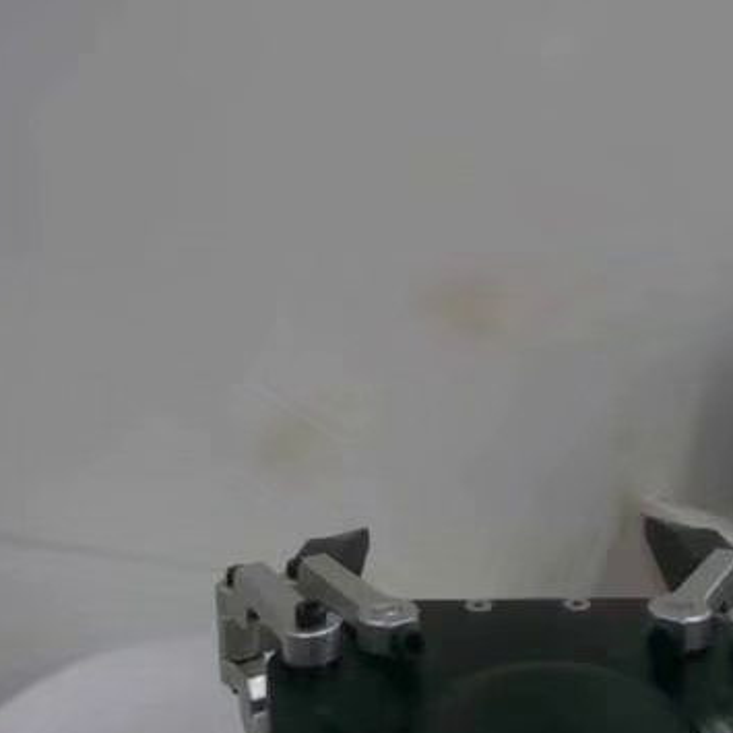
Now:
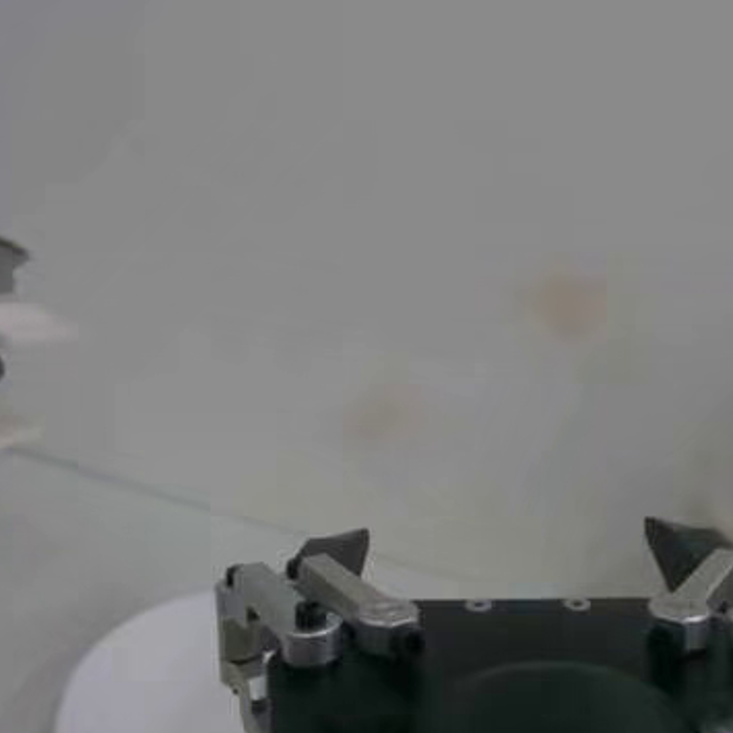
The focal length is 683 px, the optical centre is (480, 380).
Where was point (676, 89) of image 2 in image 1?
[554, 76]
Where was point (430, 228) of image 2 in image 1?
[320, 242]
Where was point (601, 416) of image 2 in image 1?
[518, 411]
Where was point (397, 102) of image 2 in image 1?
[270, 116]
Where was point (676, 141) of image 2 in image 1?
[560, 128]
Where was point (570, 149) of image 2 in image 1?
[455, 147]
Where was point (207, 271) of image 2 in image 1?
[91, 311]
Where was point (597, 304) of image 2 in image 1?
[501, 300]
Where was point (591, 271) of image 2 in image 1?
[491, 268]
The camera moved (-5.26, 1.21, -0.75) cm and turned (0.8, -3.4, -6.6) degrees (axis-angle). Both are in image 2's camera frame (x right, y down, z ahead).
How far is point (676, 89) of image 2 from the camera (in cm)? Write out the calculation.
Match in image 1: (554, 76)
Lens distortion: small
Without the rotation = (554, 76) rotated by (-0.8, 3.4, 6.6) degrees = (629, 97)
Disparity in x = 629 - 676 = -47 px
Pixels from centre = 629 - 480 = 149 px
Depth = (focal length × move right - pixels from centre × move ahead) / disparity = (683 × (-5.26) - 149 × (-0.75)) / (-47) = (-3592.58 - (-111.75)) / (-47) = -3480.83 / (-47) = 74.1 cm
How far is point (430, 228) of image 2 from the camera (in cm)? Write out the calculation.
Match in image 1: (320, 242)
Lens distortion: small
Without the rotation = (320, 242) rotated by (-0.8, 3.4, 6.6) degrees = (379, 238)
Disparity in x = 379 - 430 = -51 px
Pixels from centre = 379 - 480 = -101 px
Depth = (focal length × move right - pixels from centre × move ahead) / disparity = (683 × (-5.26) - (-101) × (-0.75)) / (-51) = (-3592.58 - 75.75) / (-51) = -3668.33 / (-51) = 71.9 cm
